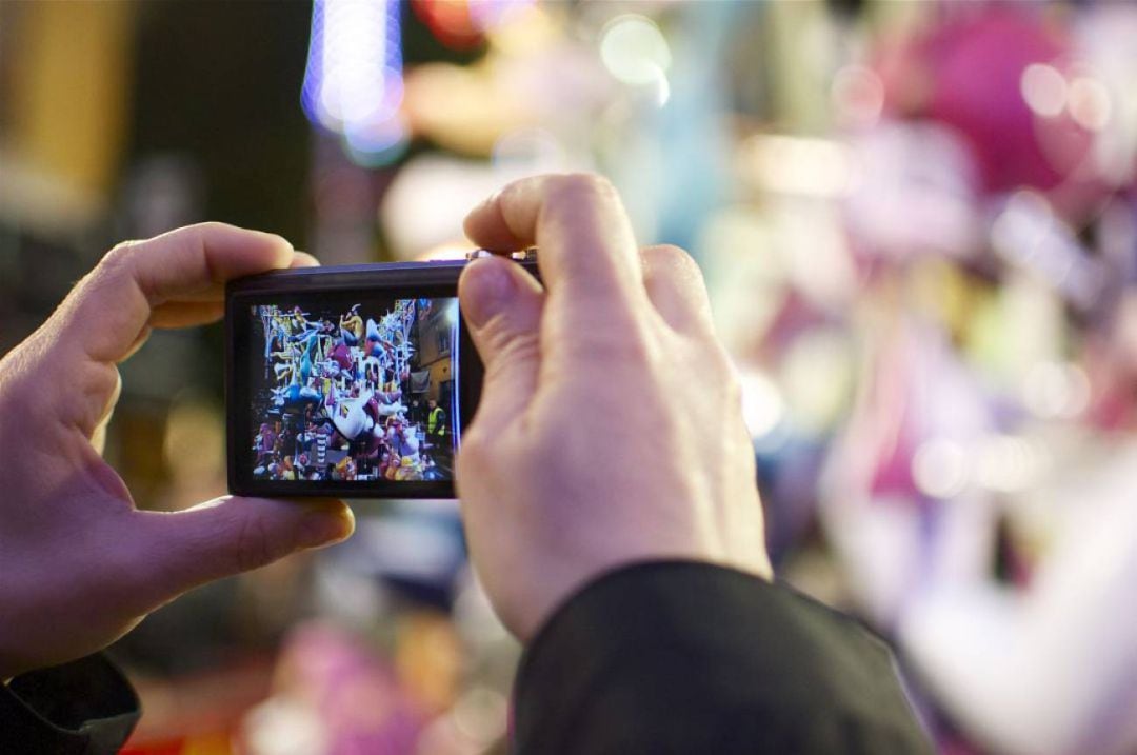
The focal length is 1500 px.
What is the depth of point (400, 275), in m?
0.385
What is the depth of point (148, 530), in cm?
39.2
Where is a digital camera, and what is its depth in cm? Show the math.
Position in the image: (348, 380)
Edges: (227, 430), (535, 273)
Span in pixels = √((535 - 227)² + (430 - 273)²) = 346 px
True span ≈ 9.0 cm
Distance = focal length · true span / span in pixels = 1500 · 9.0 / 346 = 39.0 cm
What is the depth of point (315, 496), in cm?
39.7
